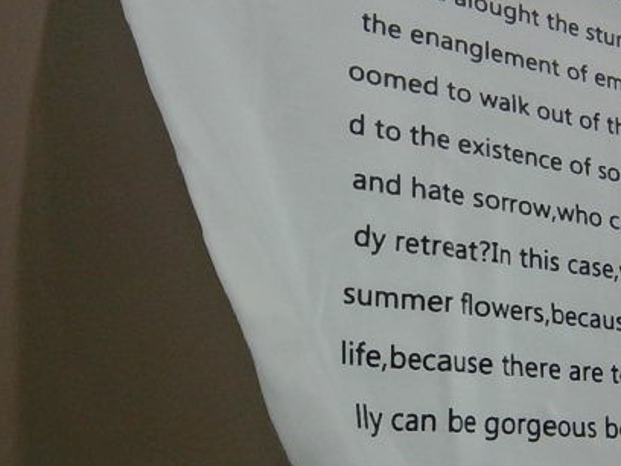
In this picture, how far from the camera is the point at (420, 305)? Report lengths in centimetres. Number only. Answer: 26.9
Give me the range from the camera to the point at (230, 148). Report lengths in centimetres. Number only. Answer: 25.8
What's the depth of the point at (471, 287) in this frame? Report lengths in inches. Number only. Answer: 10.9
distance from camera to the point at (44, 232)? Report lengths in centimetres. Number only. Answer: 23.5
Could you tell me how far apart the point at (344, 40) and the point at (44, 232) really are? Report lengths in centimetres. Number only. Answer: 13.5
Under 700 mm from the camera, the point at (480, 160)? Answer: Yes
